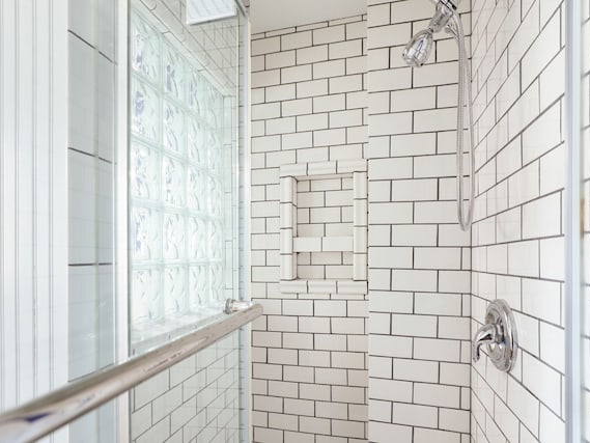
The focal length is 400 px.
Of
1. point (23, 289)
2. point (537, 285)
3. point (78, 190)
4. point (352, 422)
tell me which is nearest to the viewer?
point (23, 289)

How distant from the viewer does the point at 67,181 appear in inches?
19.8

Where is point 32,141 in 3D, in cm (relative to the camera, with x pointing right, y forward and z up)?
(-29, 45, 9)

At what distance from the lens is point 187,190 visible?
82 centimetres

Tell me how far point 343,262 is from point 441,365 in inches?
31.6

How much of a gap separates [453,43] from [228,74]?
3.04 ft

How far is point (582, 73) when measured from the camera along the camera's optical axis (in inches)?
23.4

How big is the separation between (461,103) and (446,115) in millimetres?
372

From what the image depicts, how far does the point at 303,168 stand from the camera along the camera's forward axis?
216 cm

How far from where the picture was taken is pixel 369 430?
1.55 meters

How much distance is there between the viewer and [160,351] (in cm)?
51

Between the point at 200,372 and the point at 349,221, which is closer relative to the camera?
the point at 200,372

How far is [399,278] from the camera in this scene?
4.99 ft

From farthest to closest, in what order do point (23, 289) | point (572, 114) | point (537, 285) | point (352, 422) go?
point (352, 422), point (537, 285), point (572, 114), point (23, 289)

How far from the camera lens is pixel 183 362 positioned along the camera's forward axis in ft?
2.66

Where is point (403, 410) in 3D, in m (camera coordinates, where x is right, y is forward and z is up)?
(0.41, 1.50, -0.71)

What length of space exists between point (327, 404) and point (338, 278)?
26.0 inches

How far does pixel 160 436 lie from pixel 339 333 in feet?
4.83

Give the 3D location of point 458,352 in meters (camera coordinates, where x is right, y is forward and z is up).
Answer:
(0.60, 1.45, -0.47)

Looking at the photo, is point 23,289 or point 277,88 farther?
point 277,88

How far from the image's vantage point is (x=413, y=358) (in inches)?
59.0

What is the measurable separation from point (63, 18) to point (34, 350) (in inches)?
15.8

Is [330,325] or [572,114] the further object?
[330,325]
